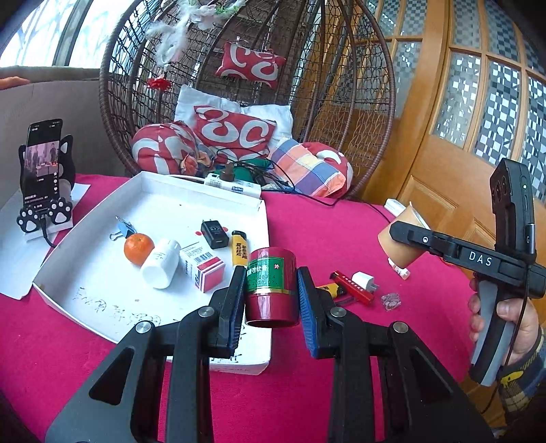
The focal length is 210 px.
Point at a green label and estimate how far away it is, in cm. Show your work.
Pixel: (264, 273)
Edge pixels: (246, 275), (283, 273)
Size in pixels = √((283 − 246)² + (275 − 273)²) = 37 px
True size ≈ 2.0 cm
Distance = focal length × true size ÷ size in pixels = 210 × 2.0 ÷ 37 = 11.4 cm
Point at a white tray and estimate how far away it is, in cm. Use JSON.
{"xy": [166, 211], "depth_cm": 33.4}
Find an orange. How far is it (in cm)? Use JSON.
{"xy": [139, 245], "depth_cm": 21.5}
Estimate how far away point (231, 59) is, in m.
0.74
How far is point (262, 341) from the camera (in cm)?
17.7
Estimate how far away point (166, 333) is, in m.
0.07
